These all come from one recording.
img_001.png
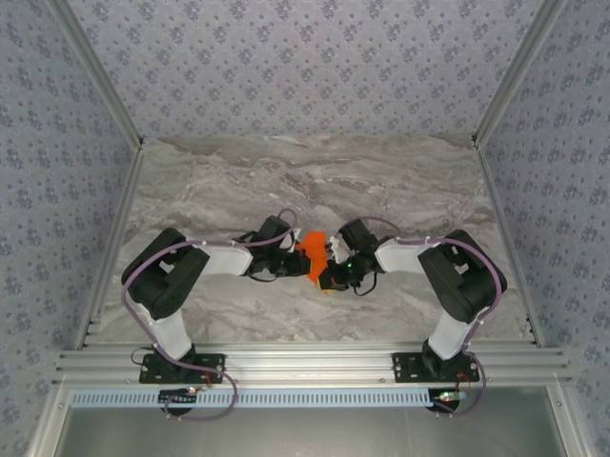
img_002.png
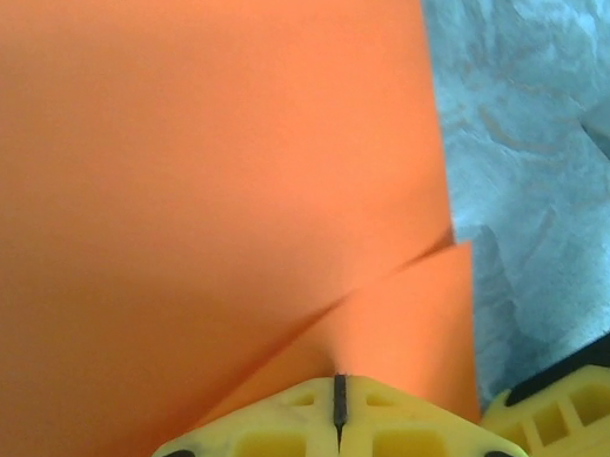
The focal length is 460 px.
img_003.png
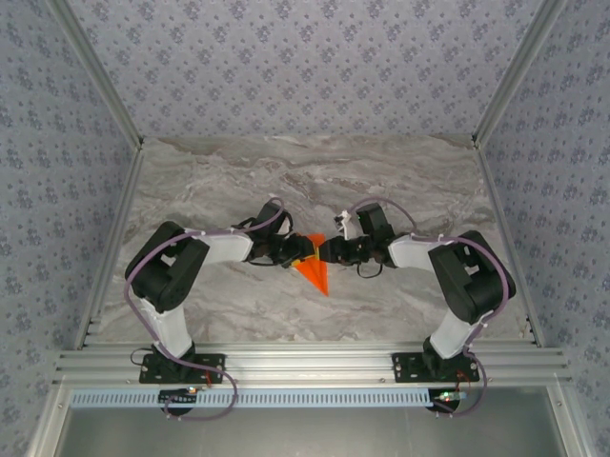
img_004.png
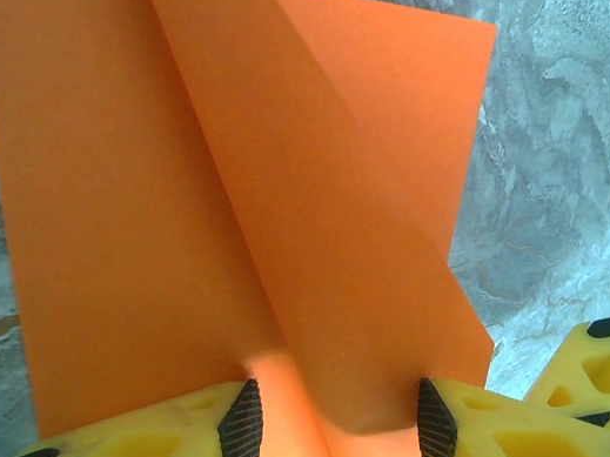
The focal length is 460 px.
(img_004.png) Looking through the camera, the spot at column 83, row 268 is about 2.6 inches away.
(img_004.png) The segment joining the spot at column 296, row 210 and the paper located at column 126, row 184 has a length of 1.0 inches.
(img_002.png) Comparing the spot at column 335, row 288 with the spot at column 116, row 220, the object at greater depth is the spot at column 335, row 288.
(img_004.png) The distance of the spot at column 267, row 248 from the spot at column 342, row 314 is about 0.7 inches.
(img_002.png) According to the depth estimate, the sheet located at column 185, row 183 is 2.9 inches from the camera.
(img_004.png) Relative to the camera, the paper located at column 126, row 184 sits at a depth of 2.6 inches.
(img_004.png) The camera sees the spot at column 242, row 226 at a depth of 3.0 inches.
